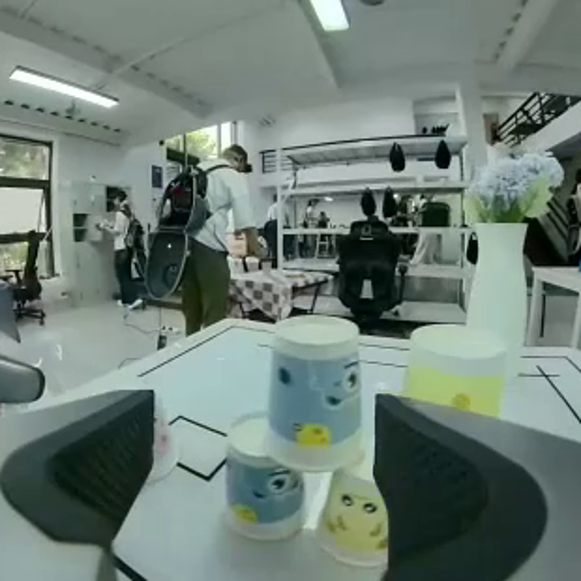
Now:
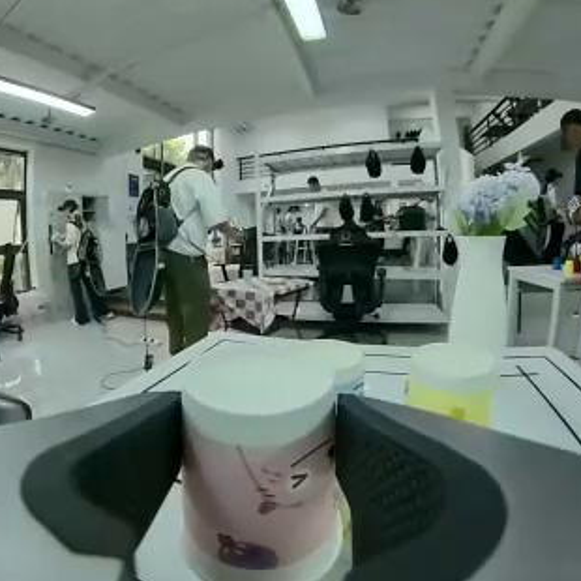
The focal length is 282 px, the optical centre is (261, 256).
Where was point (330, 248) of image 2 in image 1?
[351, 242]
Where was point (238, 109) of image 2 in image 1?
[261, 102]
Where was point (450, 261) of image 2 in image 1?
[473, 259]
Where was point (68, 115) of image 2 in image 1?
[92, 106]
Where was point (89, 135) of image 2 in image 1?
[112, 126]
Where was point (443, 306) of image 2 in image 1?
[464, 305]
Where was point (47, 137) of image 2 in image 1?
[71, 128]
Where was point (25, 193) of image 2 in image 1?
[50, 183]
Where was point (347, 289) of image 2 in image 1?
[367, 284]
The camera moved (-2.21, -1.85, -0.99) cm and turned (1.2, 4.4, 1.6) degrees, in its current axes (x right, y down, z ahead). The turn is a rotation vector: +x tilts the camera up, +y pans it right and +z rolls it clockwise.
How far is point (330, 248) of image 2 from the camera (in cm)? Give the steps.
Same point in image 1: (351, 242)
Lens distortion: small
Corrected for the turn = (351, 242) rotated by (-1.2, -4.4, -1.6) degrees = (327, 246)
Shift in x = 327 − 330 = -3 px, too small to triangulate
Depth ≈ 224.3 cm
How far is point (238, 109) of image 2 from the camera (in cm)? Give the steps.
Same point in image 1: (261, 102)
Lens distortion: too large to triangulate
Depth ≈ 360.3 cm
